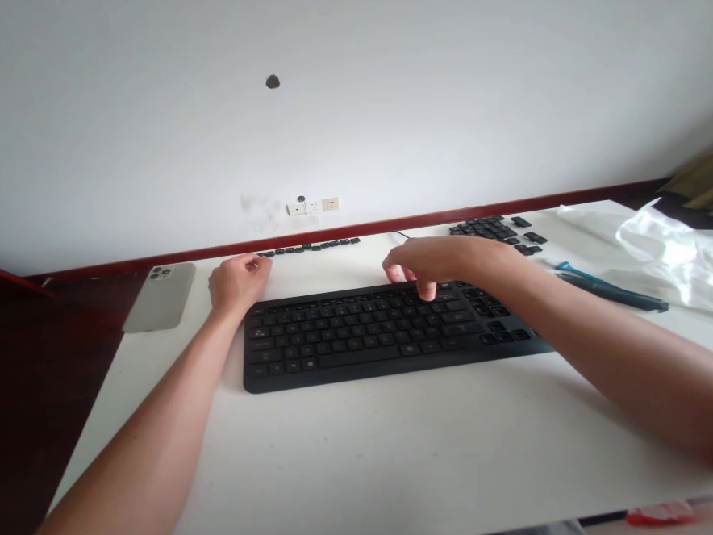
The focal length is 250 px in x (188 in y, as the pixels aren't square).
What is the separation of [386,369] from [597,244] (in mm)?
445

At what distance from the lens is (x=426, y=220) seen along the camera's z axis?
1.578m

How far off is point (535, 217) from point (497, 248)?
14.07 inches

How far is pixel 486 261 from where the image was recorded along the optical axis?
23.7cm

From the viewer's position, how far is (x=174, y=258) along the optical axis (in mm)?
1396

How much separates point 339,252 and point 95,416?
425mm

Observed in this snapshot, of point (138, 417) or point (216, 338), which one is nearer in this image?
point (138, 417)

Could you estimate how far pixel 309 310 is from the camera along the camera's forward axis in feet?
1.078

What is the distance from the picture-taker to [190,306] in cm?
35.6

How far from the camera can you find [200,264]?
0.423 m

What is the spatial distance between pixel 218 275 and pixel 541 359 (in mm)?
412

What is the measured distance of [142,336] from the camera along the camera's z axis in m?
0.312

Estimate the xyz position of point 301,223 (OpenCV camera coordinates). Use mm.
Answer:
(-295, -308, 1290)

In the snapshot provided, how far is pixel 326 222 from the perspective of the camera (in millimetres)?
1345

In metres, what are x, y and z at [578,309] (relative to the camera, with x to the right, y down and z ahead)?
(0.175, 0.044, 0.232)

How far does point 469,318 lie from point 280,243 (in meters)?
1.440

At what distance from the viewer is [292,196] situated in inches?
47.78

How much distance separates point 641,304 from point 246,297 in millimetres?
503

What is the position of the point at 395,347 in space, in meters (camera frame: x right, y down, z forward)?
(0.043, 0.122, 0.301)
